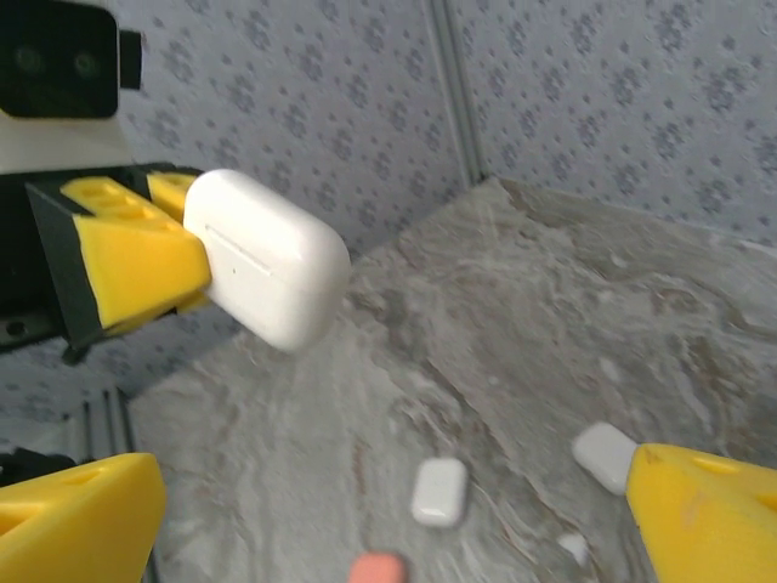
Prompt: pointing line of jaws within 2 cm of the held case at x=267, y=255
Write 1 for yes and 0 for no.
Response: 0

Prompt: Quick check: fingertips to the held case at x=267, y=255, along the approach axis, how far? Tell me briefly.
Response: Roughly 5.7 cm.

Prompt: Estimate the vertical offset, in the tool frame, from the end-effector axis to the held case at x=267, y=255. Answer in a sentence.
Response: Move the gripper 2.3 cm up.

